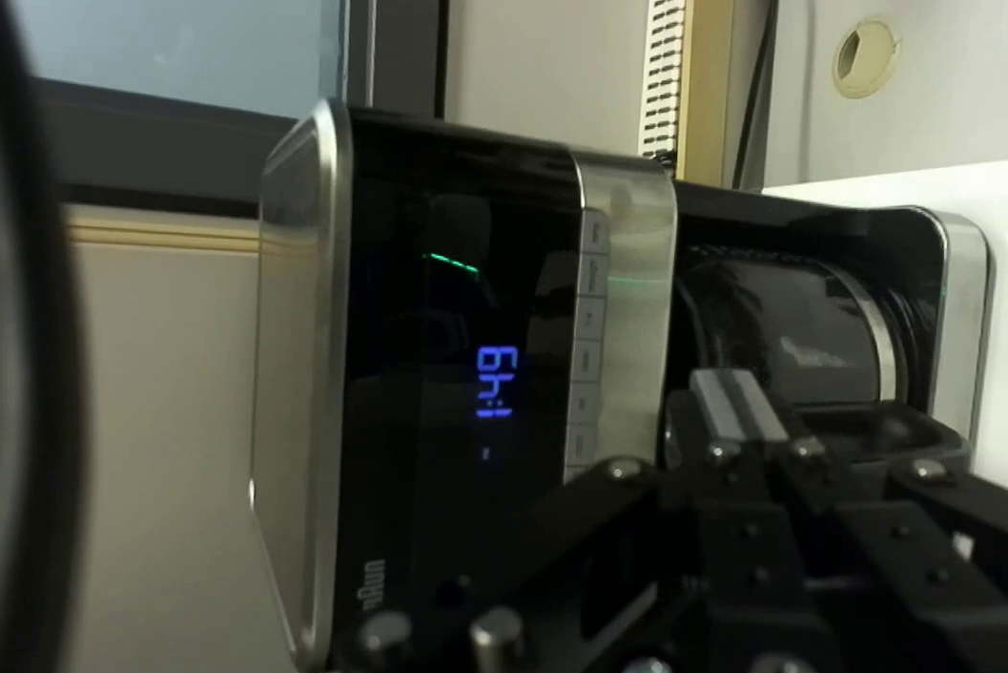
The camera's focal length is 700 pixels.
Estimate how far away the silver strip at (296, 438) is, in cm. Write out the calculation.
Real span ≈ 18.1 cm
Edge pixels: (289, 644), (308, 118)
Apparent span = sqrt((308 - 289)^2 + (644 - 118)^2) = 526 px
Distance from the camera = focal length * real span / apparent span = 700 * 18.1 / 526 = 24.1 cm
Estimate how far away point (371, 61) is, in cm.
53.2
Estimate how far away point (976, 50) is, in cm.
54.7
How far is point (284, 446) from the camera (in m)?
0.28
